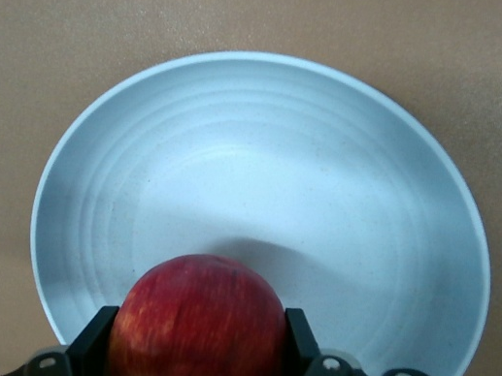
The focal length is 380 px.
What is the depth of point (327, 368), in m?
0.110
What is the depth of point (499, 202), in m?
0.157
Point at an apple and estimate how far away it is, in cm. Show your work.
Location: (199, 330)
Edges: (110, 338), (284, 338)
Apparent size = 284 − 110 = 174 px
Real size ≈ 6.0 cm
Depth = focal length × real size / apparent size = 380 × 6.0 / 174 = 13.1 cm
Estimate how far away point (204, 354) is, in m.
0.117
